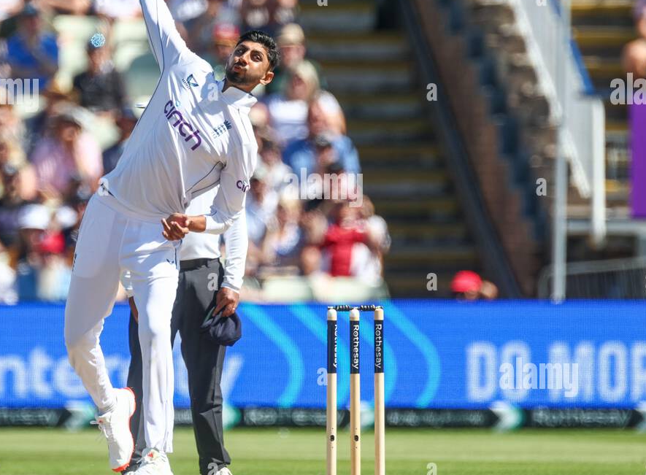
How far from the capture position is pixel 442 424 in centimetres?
1740

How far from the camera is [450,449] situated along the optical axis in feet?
50.6

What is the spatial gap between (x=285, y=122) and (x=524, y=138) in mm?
3111

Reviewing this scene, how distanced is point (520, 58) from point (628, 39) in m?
1.32

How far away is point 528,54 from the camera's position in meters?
22.5

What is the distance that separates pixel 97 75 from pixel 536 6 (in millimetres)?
4709

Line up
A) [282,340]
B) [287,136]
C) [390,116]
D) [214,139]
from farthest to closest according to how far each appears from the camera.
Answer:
[390,116] → [287,136] → [282,340] → [214,139]

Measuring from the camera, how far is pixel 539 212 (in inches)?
858

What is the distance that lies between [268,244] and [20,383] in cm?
319

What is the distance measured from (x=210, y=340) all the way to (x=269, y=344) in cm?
614

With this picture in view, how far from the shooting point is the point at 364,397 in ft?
54.2

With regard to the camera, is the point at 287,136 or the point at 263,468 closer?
the point at 263,468

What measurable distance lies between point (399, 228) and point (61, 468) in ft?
33.0

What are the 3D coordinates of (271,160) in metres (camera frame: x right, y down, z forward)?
(-0.51, -0.76, 19.98)

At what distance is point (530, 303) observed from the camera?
17270 millimetres

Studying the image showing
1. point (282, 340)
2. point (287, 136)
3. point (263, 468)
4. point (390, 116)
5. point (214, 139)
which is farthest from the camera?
point (390, 116)

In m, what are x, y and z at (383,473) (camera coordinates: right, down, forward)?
(0.34, 1.31, 11.29)

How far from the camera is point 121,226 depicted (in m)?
10.6

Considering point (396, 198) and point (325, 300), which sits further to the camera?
point (396, 198)

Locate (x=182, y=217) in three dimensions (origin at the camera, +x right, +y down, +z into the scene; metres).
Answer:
(-0.73, -0.10, 10.53)

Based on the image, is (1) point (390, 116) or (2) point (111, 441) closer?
(2) point (111, 441)

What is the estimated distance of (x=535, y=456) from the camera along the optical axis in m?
14.7

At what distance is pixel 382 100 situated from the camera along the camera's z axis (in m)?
24.8
